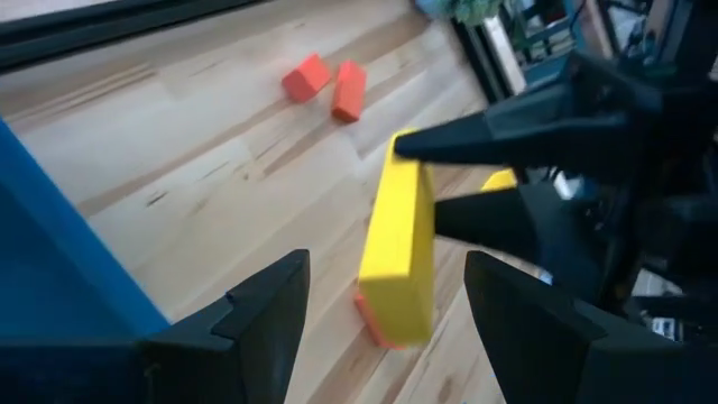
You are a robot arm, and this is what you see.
Between the point at 287,201 and the point at 149,82, which is at greater depth?
The point at 287,201, it's more distant.

From the camera, how far is the point at 487,48?
About 0.634 m from the camera.

Checking: how far is the point at 526,47 from my camera right now?
Roughly 2.683 m from the viewpoint.

how far away is the point at 487,196 from the camera in this shot
The camera is 0.167 m from the point at 487,196.

Seen from the camera, which is farther off, the point at 554,194 or the point at 607,317?
Looks like the point at 554,194.

